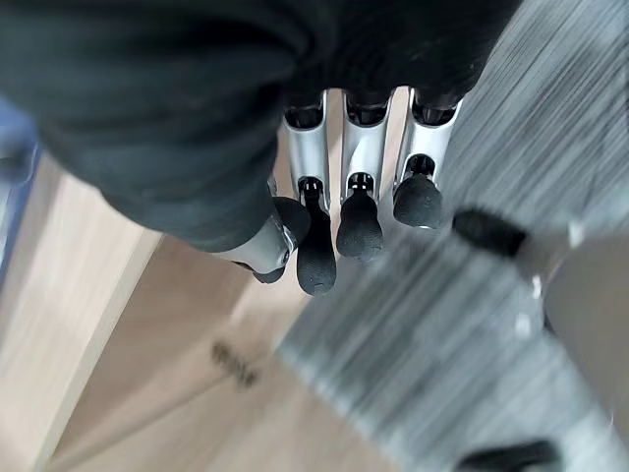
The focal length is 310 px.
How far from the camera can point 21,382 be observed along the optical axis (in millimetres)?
273

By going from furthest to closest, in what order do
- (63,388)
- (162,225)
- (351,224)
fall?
(63,388)
(351,224)
(162,225)

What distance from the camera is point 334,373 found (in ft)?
2.152

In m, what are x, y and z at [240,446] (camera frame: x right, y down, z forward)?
(-0.087, 0.286, 0.449)

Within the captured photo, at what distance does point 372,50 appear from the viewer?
6.1 cm

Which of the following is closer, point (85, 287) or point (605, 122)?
point (85, 287)

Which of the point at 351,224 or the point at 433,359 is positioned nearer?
the point at 351,224

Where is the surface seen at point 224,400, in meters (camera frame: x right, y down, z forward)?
(-0.117, 0.232, 0.476)

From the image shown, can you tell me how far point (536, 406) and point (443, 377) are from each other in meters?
0.154

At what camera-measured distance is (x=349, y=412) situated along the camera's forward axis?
2.128 feet

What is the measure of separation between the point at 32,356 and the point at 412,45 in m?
0.350

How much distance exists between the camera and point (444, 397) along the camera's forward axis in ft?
1.936

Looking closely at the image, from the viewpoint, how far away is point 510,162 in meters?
0.538

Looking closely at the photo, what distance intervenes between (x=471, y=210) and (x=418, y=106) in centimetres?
52.1

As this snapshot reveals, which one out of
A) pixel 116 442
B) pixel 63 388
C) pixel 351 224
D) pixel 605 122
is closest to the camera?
pixel 351 224

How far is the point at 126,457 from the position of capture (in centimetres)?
32.7

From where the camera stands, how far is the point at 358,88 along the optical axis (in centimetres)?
7.4

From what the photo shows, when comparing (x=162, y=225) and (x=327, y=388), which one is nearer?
(x=162, y=225)

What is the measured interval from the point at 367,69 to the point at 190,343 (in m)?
0.506

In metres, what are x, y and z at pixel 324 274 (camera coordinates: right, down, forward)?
(0.010, 0.009, 0.118)

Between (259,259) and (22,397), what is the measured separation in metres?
0.327

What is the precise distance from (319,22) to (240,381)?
1.829 ft

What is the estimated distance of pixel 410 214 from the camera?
0.124 m
